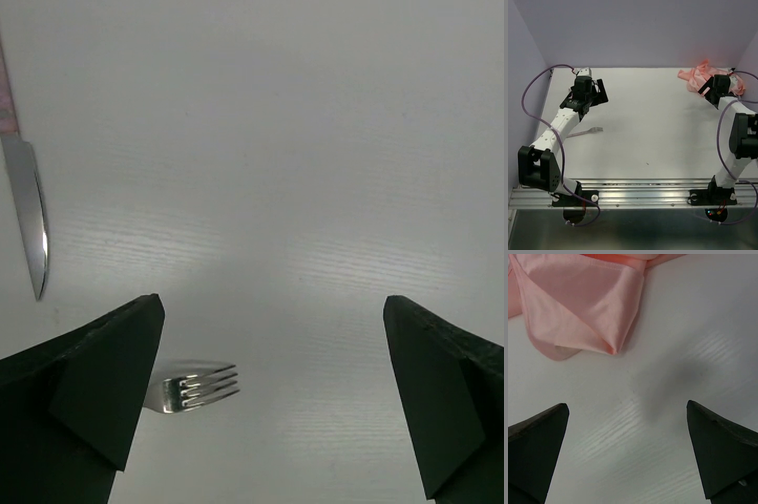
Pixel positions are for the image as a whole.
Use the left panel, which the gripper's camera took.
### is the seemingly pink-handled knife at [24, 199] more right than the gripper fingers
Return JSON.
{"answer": false}

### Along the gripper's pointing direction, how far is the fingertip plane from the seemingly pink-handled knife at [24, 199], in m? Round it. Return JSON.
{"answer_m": 0.13}

